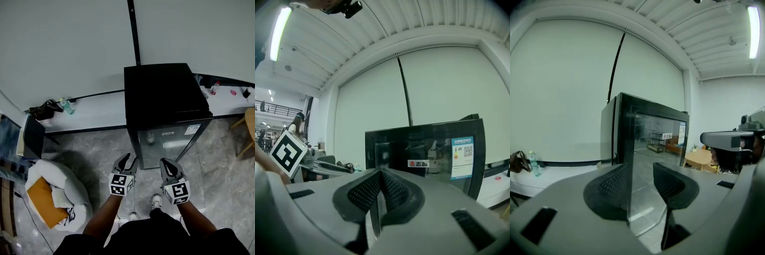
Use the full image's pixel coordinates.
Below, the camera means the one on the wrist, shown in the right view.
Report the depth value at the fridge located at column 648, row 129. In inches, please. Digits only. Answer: 8.1
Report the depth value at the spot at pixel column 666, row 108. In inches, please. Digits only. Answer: 9.4
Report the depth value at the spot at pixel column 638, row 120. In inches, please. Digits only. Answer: 7.2
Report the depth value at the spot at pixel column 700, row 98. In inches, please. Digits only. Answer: 79.5
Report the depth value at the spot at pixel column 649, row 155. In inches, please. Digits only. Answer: 7.7
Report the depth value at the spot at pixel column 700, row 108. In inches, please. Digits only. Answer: 79.0
